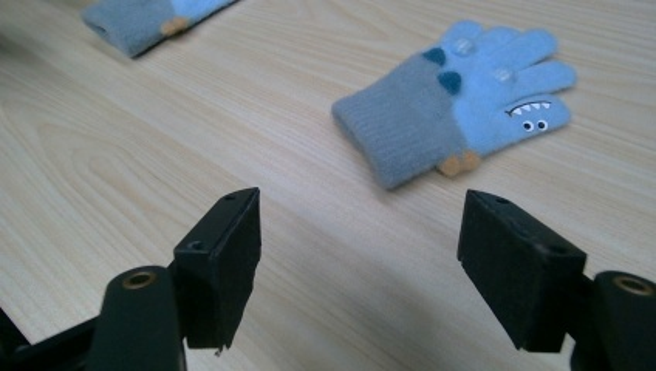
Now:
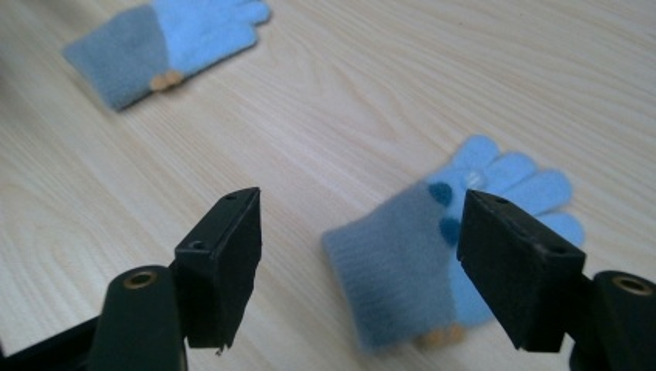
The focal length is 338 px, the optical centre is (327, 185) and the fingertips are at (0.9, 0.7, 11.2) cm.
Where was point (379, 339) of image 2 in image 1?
[398, 170]
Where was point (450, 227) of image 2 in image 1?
[447, 78]
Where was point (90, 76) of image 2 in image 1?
[108, 26]
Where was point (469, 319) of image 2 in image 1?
[480, 145]
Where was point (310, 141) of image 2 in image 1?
[310, 52]
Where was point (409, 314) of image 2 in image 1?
[422, 146]
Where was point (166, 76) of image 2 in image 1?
[174, 21]
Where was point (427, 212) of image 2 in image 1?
[425, 72]
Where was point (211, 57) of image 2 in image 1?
[211, 6]
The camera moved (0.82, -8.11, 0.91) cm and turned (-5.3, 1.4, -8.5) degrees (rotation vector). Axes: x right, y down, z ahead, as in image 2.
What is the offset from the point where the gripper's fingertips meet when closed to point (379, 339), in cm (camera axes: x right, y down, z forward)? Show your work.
Match in image 1: (398, 170)
Lens distortion: small
Corrected for the turn = (398, 170) rotated by (5.3, -1.4, 8.5) degrees = (394, 149)
Shift in y = 149 - 339 = -190 px
Pixels from centre = 149 - 185 = -36 px
Depth = (focal length * move down - pixels from centre * move ahead) / shift = (338 * (-8.11) - (-36) * 0.91) / (-190) = (-2741.18 - (-32.76)) / (-190) = -2708.42 / (-190) = 14.3 cm
Right of the camera = (x - centre x) * depth / focal length = (379 - 327) * 14.3 / 338 = 2.2 cm
Down from the camera = (y - centre y) * depth / focal length = (339 - 185) * 14.3 / 338 = 6.5 cm
Offset = (right, down, depth) - fingertips = (2.2, 6.5, 14.3) - (0.9, 0.7, 11.2) = (1.3, 5.8, 3.1) cm
Would the fingertips close on that exact spot? no
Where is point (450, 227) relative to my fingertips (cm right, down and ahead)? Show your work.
Match in image 1: (447, 78)
Lens distortion: small
Corrected for the turn = (447, 78) rotated by (5.3, -1.4, 8.5) degrees = (459, 63)
Shift in y = 63 - 227 = -164 px
Pixels from centre = 63 - 185 = -122 px
Depth = (focal length * move down - pixels from centre * move ahead) / shift = (338 * (-8.11) - (-122) * 0.91) / (-164) = (-2741.18 - (-111.02)) / (-164) = -2630.16 / (-164) = 16.0 cm
Right of the camera = (x - centre x) * depth / focal length = (450 - 327) * 16.0 / 338 = 5.8 cm
Down from the camera = (y - centre y) * depth / focal length = (227 - 185) * 16.0 / 338 = 2.0 cm
Offset = (right, down, depth) - fingertips = (5.8, 2.0, 16.0) - (0.9, 0.7, 11.2) = (4.9, 1.3, 4.8) cm
Would the fingertips close on that exact spot? no
